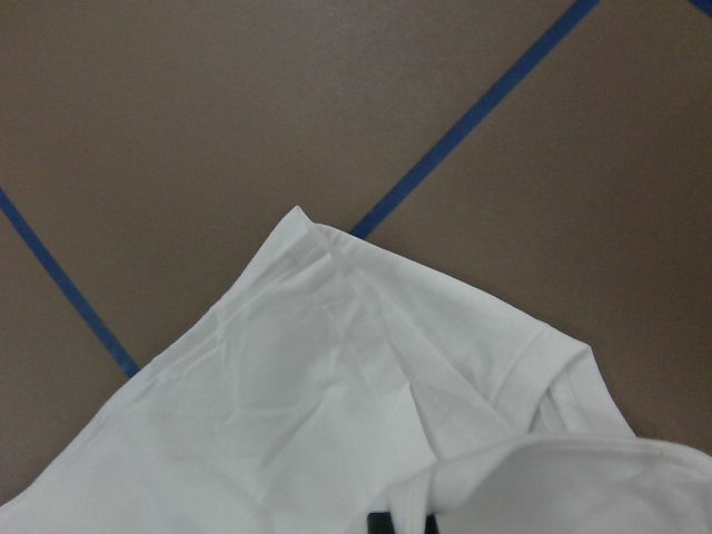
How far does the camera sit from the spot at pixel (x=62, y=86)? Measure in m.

0.374

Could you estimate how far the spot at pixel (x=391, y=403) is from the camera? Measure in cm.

29.0

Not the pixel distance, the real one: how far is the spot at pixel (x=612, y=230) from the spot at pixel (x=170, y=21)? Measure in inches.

12.5

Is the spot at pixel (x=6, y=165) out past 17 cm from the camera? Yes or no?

yes

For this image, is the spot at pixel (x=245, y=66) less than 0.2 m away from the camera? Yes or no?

no

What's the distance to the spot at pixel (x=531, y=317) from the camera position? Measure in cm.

27.7

